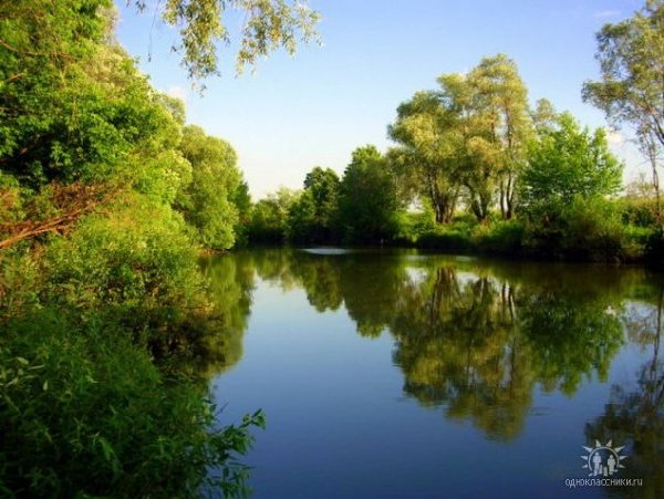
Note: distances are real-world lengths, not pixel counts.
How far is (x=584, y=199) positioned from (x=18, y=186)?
33.0 metres

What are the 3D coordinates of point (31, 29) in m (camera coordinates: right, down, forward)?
(-6.93, -5.08, 13.52)

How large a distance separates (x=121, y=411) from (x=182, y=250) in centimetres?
923

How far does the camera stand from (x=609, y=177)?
3812 cm

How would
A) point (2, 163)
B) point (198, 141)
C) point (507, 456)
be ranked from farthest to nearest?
point (198, 141) → point (2, 163) → point (507, 456)

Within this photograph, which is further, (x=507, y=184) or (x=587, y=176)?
(x=507, y=184)

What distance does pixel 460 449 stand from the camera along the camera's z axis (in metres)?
7.23

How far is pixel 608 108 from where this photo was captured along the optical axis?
32469 mm

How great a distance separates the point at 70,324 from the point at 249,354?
5580 millimetres

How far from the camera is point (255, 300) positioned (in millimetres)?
21547

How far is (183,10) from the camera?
8281 millimetres

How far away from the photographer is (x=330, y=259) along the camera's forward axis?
1679 inches

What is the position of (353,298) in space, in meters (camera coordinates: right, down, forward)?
(0.79, 1.78, 21.39)

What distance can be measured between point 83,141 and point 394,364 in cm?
1006

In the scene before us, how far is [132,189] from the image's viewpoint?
19094mm

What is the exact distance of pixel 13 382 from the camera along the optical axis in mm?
3945

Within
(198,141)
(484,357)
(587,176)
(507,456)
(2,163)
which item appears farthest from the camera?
(198,141)

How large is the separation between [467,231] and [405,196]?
8.25 meters

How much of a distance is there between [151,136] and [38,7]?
24.3 ft

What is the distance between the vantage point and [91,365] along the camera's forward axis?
17.5 ft

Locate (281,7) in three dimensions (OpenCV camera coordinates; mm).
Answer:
(-718, -3455, 8352)
